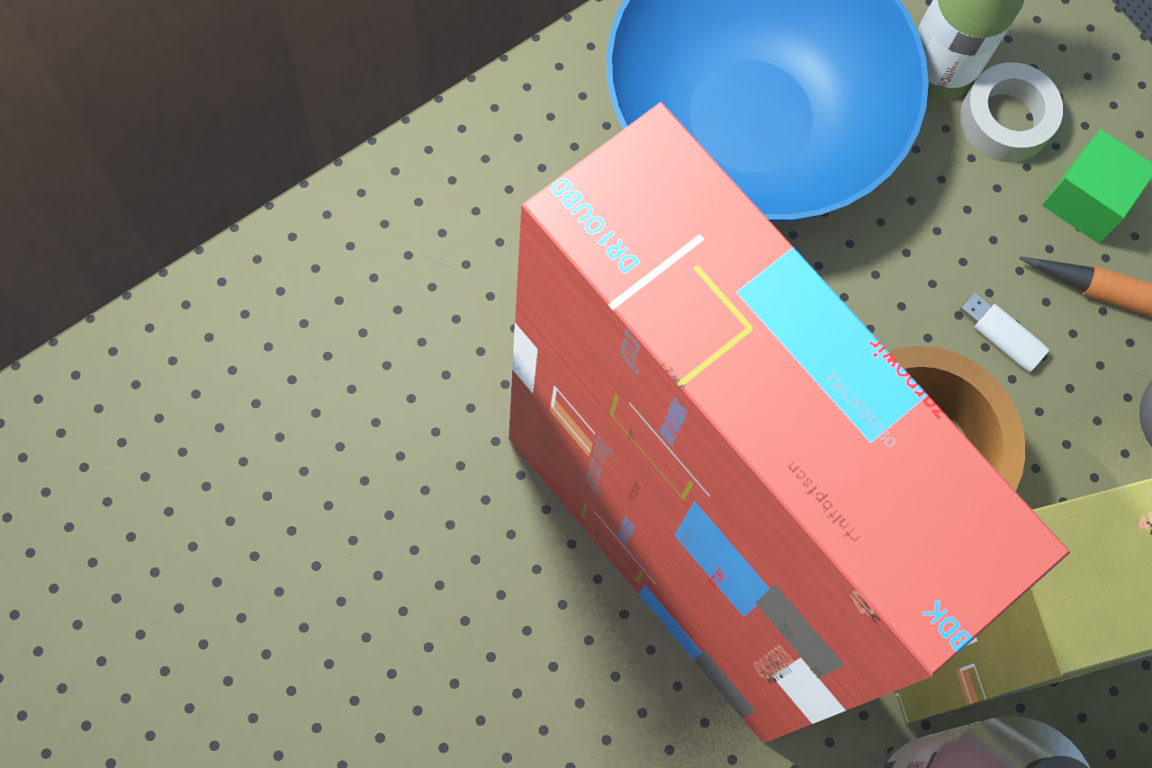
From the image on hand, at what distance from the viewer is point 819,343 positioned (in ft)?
1.655

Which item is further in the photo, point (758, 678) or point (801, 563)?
point (758, 678)

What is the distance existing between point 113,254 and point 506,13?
1.193 ft

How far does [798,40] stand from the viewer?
868 millimetres

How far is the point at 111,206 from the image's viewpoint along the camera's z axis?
1.110 m

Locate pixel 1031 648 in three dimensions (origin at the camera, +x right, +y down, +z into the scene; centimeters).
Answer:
(17.1, 9.9, 58.5)

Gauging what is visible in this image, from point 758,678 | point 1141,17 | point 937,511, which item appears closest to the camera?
point 937,511

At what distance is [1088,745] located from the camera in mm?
775

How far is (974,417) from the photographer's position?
79.8 cm

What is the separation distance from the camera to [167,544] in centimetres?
77.9

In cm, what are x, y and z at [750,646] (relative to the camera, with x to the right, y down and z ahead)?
(7.3, 11.0, 65.3)

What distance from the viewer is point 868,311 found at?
0.835 m

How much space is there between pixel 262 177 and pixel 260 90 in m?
0.127

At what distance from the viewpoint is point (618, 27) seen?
814mm

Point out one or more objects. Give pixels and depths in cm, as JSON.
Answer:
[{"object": "box", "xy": [750, 441], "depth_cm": 49.4}]

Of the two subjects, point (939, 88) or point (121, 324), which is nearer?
point (121, 324)

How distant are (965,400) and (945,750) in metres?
0.206

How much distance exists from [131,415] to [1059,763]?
475mm
